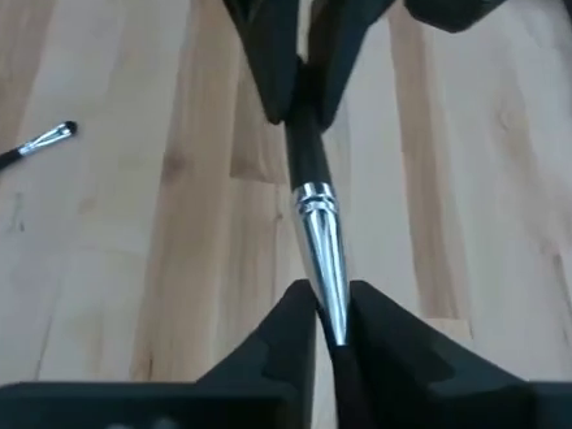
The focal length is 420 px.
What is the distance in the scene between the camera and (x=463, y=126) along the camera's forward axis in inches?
14.05

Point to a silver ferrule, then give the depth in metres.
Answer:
(313, 226), 0.100 metres

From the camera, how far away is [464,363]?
0.207 feet

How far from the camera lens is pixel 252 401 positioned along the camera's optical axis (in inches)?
1.40

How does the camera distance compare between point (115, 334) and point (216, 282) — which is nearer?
point (115, 334)

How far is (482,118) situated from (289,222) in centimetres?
20.9

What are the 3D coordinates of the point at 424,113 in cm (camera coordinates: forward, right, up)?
(35.2, 11.5, 8.4)

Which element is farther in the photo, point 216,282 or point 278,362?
point 216,282

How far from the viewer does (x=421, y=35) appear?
0.390 meters

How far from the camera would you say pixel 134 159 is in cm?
27.2

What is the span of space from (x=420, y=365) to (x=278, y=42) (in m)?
0.101

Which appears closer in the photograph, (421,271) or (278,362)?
(278,362)

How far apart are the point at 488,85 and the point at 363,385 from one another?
1.246 ft

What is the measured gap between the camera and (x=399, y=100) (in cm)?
35.0

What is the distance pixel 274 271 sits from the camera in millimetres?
266

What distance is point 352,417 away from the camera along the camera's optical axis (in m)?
0.079

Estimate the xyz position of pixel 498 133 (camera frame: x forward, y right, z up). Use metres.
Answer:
(0.365, 0.185, 0.071)

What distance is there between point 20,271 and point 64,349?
5.0 cm
